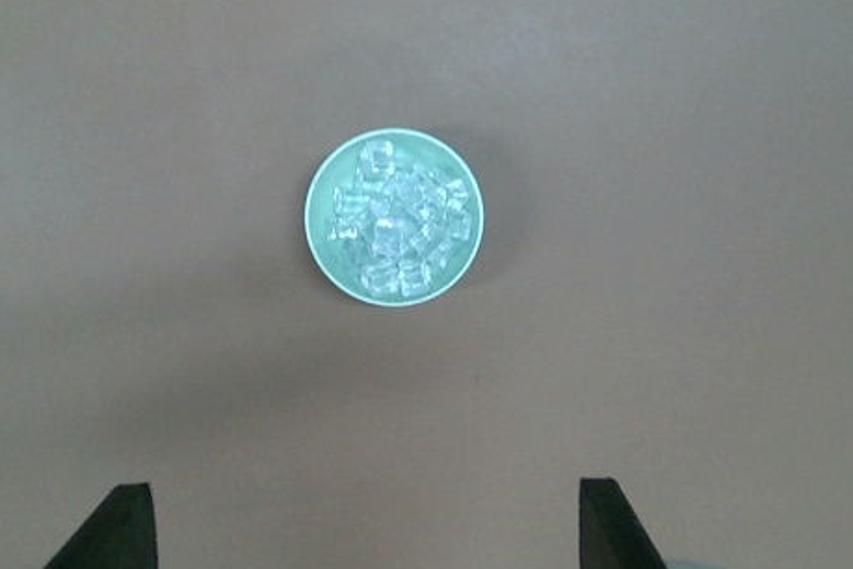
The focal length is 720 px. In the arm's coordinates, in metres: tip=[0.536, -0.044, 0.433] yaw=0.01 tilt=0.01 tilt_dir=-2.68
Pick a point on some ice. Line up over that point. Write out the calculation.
Ice: pixel (396, 227)
Going straight down, the gripper lands at: (401, 246)
Offset right in the image: about -0.003 m
Offset up in the image: about 0.015 m
Image right, in the arm's axes = (cos(yaw), sin(yaw)) = (cos(0.01), sin(0.01)) = (1.000, 0.010)
Image up, in the arm's axes = (-sin(yaw), cos(yaw)) = (-0.010, 1.000)
Move = offset right * image right + offset up * image up = -0.003 * (1.000, 0.010) + 0.015 * (-0.010, 1.000) = (-0.003, 0.015) m
Goal = tip + move = (0.536, -0.044) + (-0.003, 0.015) = (0.533, -0.029) m
Distance to move = sqrt((-0.003)^2 + 0.015^2) = 0.015 m
Lined up before moving (within 0.02 m)? 0.015 < 0.02, so yes
